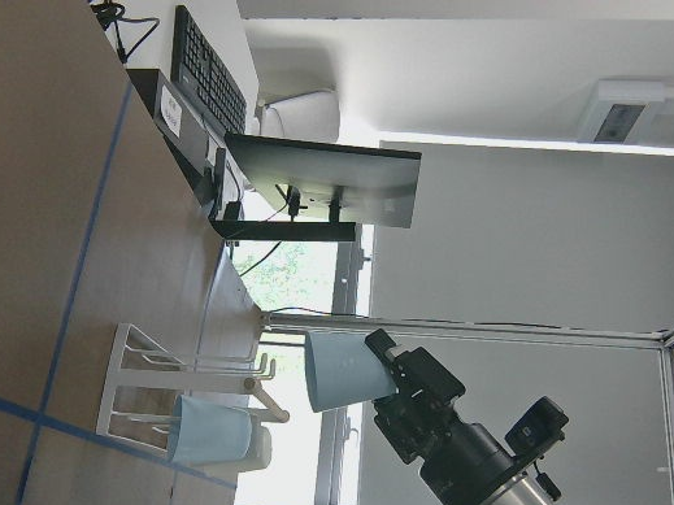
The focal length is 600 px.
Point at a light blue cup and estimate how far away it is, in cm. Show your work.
Position in the image: (346, 375)
Endpoints: (338, 332), (355, 403)
Apparent size = sqrt((355 - 338)^2 + (403 - 332)^2) = 73 px
Real size: about 6.8 cm
Distance = focal length * real size / apparent size = 600 * 6.8 / 73 = 55.9 cm
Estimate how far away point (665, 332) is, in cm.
129.5
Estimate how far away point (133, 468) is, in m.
0.776
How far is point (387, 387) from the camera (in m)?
0.553
